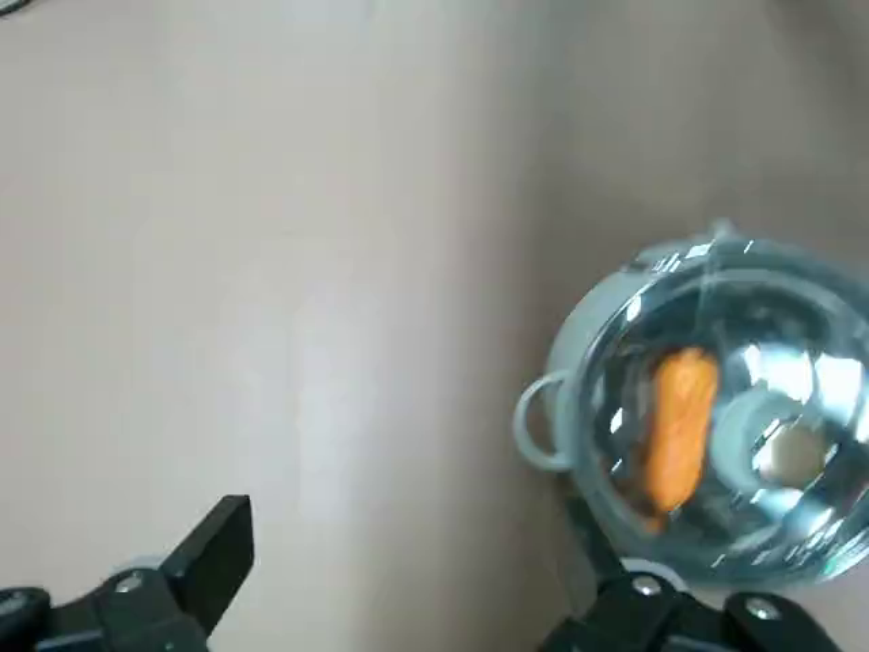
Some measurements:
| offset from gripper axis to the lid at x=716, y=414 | Right by 232 mm; down by 50 mm. |
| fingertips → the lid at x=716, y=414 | 361 mm. |
